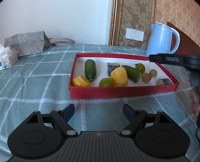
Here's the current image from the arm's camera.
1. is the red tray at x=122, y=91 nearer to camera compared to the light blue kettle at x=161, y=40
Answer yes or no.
yes
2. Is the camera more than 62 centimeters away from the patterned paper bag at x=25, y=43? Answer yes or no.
no
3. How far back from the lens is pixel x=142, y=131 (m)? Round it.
0.06
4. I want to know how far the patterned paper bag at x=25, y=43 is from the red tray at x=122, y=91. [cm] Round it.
54
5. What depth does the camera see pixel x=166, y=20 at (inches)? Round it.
25
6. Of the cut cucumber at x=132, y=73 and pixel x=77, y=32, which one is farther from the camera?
pixel x=77, y=32
